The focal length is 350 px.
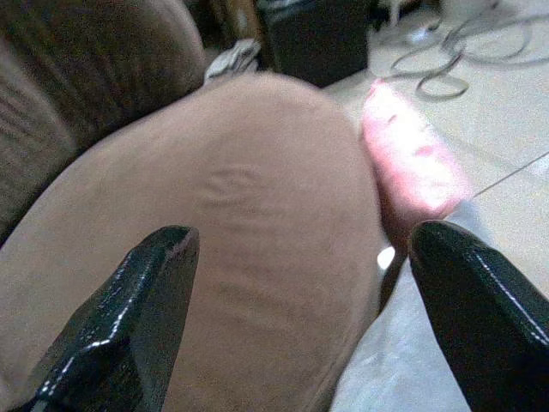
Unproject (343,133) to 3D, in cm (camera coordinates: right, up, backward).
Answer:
(9.3, 9.9, -48.2)

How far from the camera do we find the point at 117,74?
64.1cm

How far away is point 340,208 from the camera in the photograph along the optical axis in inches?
14.59

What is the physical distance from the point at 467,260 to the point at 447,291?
0.011m

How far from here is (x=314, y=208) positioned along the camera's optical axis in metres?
0.365

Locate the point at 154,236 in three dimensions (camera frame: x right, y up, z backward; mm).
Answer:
(-30, -8, -87)

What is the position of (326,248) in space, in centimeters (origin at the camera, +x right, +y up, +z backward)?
(4.8, -4.1, -33.3)

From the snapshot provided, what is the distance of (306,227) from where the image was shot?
34.7 cm

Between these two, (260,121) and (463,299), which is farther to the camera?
(260,121)

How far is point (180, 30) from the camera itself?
0.663 meters

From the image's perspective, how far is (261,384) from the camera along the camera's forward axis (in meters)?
0.261

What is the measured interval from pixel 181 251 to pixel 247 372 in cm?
21.4

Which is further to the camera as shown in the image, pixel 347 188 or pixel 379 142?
pixel 379 142

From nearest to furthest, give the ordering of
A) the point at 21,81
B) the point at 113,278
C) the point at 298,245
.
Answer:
the point at 113,278 → the point at 298,245 → the point at 21,81

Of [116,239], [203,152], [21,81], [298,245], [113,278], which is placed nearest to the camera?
[113,278]

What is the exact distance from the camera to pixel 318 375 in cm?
26.8

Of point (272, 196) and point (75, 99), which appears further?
point (75, 99)

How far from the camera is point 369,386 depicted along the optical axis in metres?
0.234

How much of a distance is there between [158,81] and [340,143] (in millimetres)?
412

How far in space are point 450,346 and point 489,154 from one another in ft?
3.145

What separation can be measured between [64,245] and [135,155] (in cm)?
16.6

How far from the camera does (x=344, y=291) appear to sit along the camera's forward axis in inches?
12.21

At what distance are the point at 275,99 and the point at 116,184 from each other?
266mm
